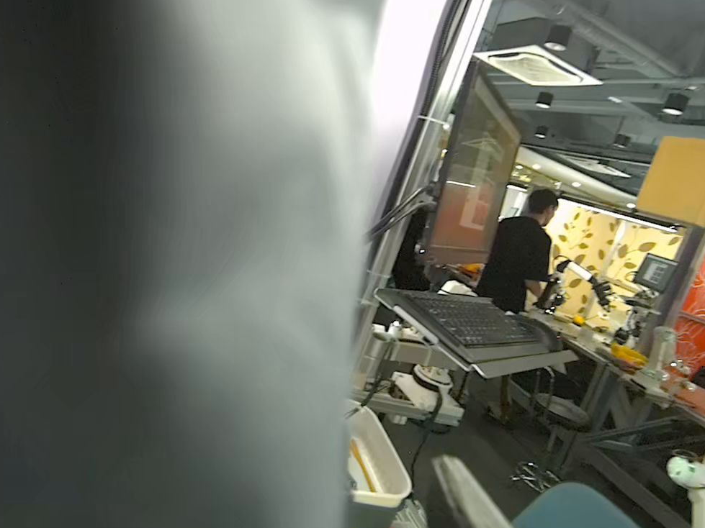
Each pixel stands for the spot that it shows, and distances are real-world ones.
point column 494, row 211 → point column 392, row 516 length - 0.492 m.
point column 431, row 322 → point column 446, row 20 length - 0.408 m.
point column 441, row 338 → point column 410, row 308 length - 0.067 m.
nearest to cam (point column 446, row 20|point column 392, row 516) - Point column 446, row 20.
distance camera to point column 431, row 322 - 0.730 m.
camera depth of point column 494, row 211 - 0.820 m.
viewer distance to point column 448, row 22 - 0.694 m.
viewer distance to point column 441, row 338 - 0.703 m.
